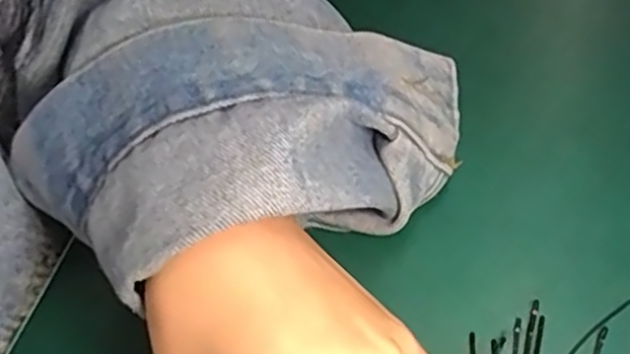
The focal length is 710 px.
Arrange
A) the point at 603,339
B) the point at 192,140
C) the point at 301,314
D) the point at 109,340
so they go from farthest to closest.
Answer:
the point at 109,340 → the point at 603,339 → the point at 192,140 → the point at 301,314

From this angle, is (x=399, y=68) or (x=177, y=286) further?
(x=399, y=68)

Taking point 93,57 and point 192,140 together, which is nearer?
point 192,140

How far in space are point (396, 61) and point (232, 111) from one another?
3.36 inches

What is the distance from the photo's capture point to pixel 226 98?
0.224 meters

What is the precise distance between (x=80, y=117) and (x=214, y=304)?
0.096 meters

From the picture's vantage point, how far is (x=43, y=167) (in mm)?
253

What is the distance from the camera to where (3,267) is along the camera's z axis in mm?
273

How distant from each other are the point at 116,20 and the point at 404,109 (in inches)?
4.24

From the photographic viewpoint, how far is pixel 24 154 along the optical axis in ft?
0.863

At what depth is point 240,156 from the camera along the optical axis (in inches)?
7.99

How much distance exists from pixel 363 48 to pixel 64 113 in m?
0.109

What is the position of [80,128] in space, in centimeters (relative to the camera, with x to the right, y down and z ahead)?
(-7.7, -1.6, 24.6)

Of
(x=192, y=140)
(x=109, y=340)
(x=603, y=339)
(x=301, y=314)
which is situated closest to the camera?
(x=301, y=314)

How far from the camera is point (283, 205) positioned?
20.0 centimetres

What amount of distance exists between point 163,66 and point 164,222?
66 mm

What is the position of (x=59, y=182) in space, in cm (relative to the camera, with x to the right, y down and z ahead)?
(-8.4, 0.2, 24.6)

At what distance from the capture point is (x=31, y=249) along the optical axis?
0.281 meters

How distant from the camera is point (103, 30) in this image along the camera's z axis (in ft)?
0.874

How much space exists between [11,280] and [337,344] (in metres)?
0.148

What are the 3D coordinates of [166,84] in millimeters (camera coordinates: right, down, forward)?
(-47, -29, 236)

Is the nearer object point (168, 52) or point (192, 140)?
point (192, 140)

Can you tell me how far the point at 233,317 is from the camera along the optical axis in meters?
0.186
